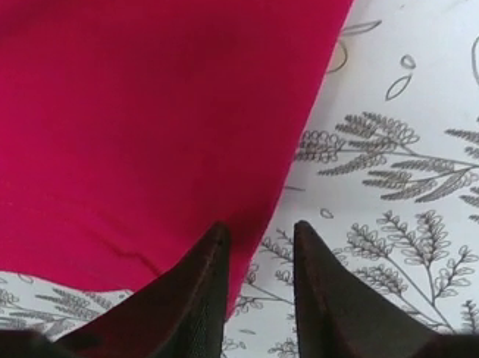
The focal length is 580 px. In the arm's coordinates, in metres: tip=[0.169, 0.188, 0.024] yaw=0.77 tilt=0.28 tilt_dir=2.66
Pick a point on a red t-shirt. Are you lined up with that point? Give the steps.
Red t-shirt: at (69, 8)
Spot straight below the gripper: (262, 217)
Offset right in the image ≈ -0.041 m
Offset up in the image ≈ 0.057 m
Image right, in the arm's axes = (cos(yaw), sin(yaw)) = (cos(0.77), sin(0.77)) = (0.718, 0.696)
Image up, in the arm's axes = (-sin(yaw), cos(yaw)) = (-0.696, 0.718)
Move = offset right * image right + offset up * image up = -0.041 * (0.718, 0.696) + 0.057 * (-0.696, 0.718) = (-0.069, 0.012) m
New position = tip + move = (0.169, 0.188) + (-0.069, 0.012) = (0.100, 0.200) m
Distance to move = sqrt((-0.069)^2 + 0.012^2) = 0.070 m
Lined up (within 0.02 m)? 0.070 >= 0.02, so no
